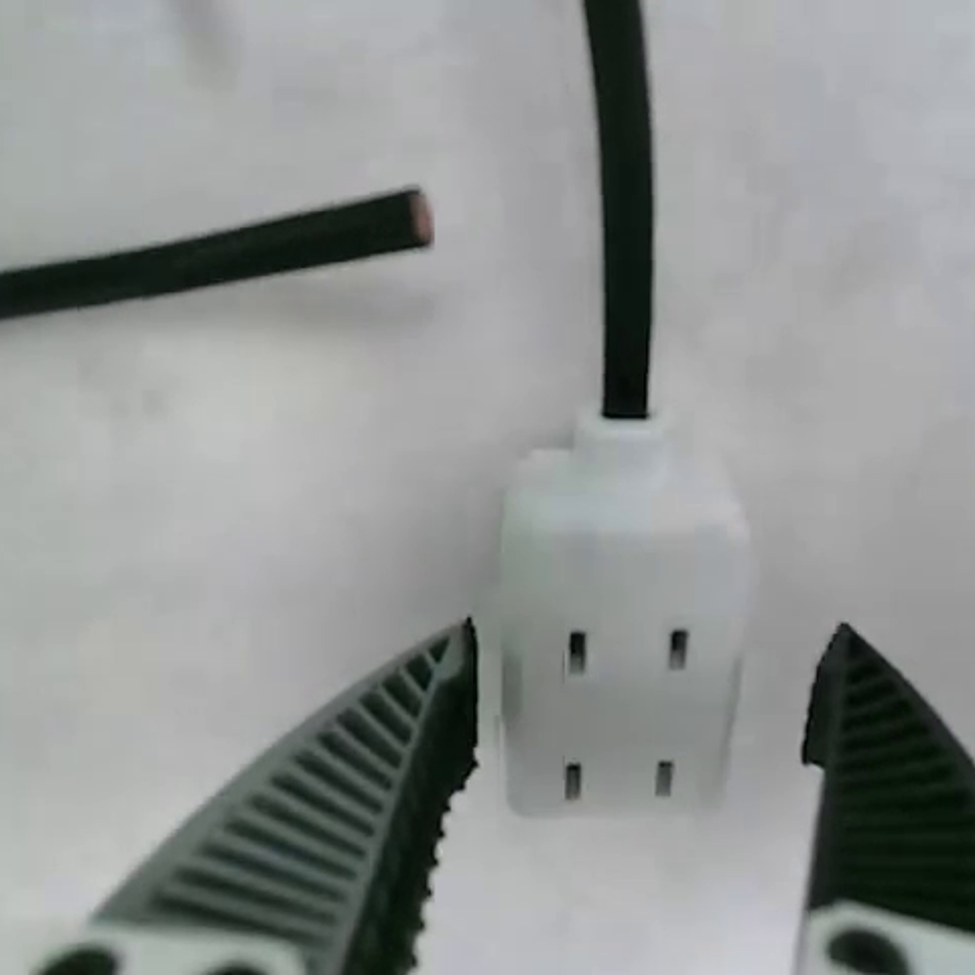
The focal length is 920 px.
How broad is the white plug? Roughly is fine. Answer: about 3 cm
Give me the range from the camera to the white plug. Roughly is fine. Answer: about 11 cm
